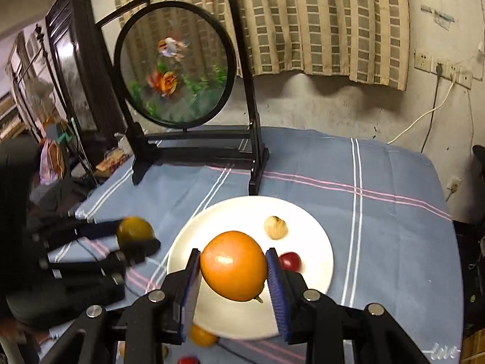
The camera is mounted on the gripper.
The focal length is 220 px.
estimated width of the orange @ (233, 261): 3.7 centimetres
line length the white plate @ (225, 317) to the orange @ (233, 261): 22.4 centimetres
larger camera distance the orange @ (233, 261) or the white plate @ (225, 317): the white plate
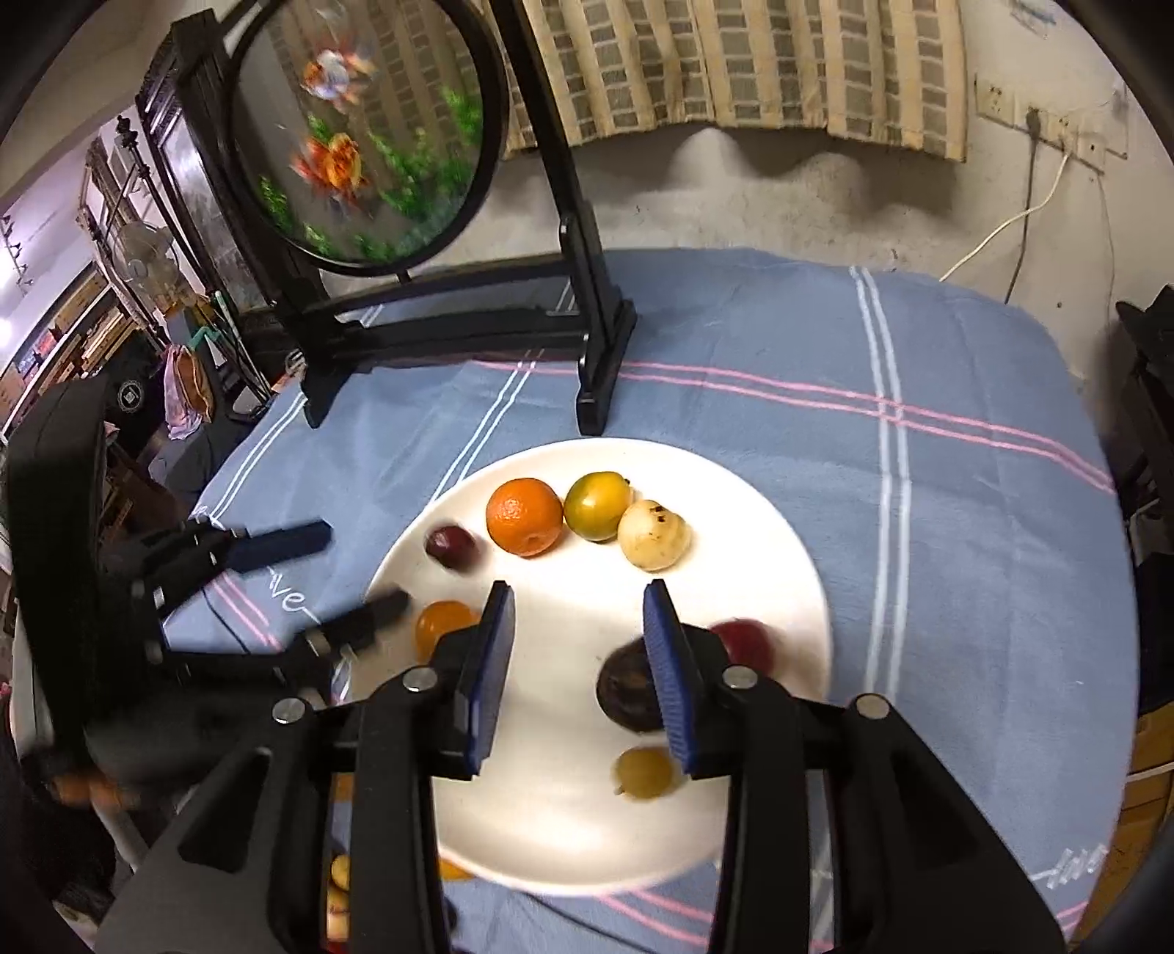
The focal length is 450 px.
estimated width of the large orange @ (523, 511): 4.4 centimetres
line length the cloth @ (915, 425) to the large orange @ (523, 511): 26.4 centimetres
larger camera distance the large orange @ (523, 511) or the white oval plate @ (544, 823): the large orange
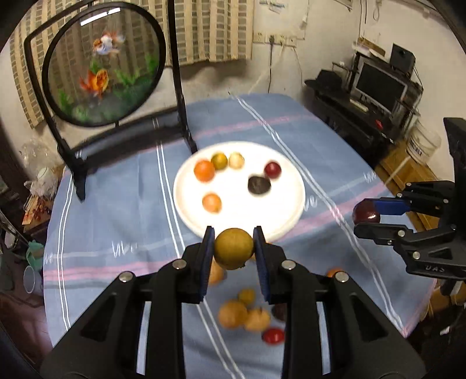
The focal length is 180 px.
estimated width of the smaller orange fruit @ (204, 170): 4.4 centimetres
line length the smaller orange fruit @ (204, 170) to the brownish fruit @ (232, 316): 26.7 centimetres
larger camera distance the smaller orange fruit @ (204, 170) or the brownish fruit @ (232, 316): the smaller orange fruit
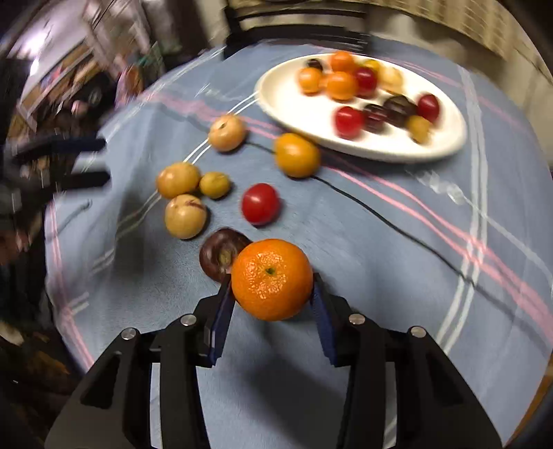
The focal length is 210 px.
estimated width of the red tomato @ (260, 200): 3.1 centimetres
line length the red tomato @ (260, 200) to the white plate @ (308, 116): 13.1 centimetres
larger camera distance the cloth @ (265, 401) or the white plate @ (308, 116): the white plate
